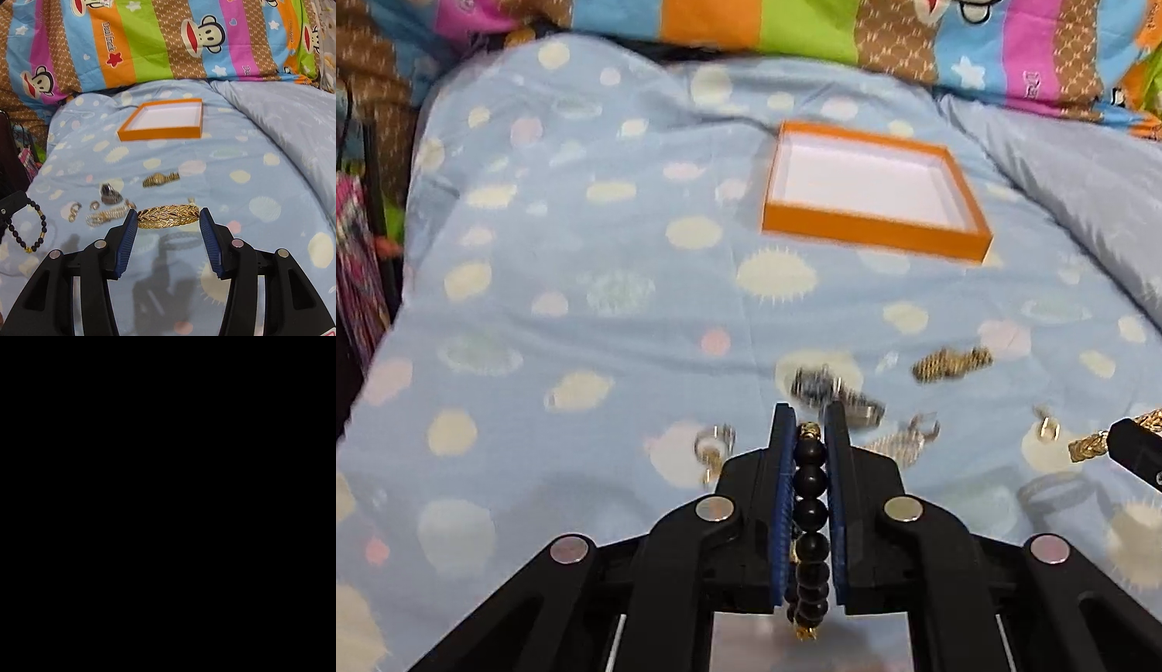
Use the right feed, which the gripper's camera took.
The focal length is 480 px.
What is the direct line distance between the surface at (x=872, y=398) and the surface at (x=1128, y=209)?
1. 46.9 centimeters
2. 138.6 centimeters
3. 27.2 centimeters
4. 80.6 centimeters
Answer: 1
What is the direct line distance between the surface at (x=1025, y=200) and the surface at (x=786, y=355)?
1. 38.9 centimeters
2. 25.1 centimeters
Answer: 1
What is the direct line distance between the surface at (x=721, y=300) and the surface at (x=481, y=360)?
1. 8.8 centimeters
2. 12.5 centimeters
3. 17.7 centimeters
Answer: 3
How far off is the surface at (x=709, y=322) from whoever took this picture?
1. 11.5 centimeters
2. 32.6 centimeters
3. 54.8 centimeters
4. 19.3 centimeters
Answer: 2
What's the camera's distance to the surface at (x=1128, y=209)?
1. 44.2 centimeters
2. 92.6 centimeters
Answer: 1
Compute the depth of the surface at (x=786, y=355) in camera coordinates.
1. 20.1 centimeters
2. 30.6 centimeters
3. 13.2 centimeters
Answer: 2
